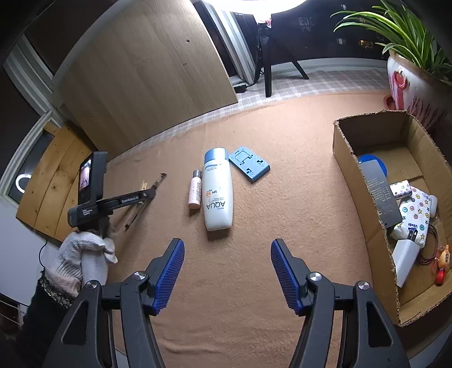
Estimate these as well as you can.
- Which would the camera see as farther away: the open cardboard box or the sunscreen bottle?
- The sunscreen bottle is more distant.
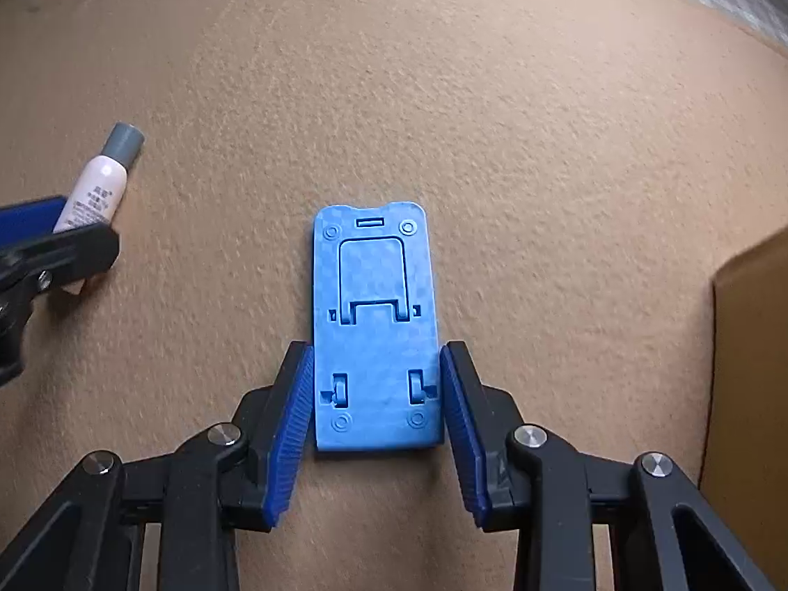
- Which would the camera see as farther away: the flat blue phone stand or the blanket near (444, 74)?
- The blanket is more distant.
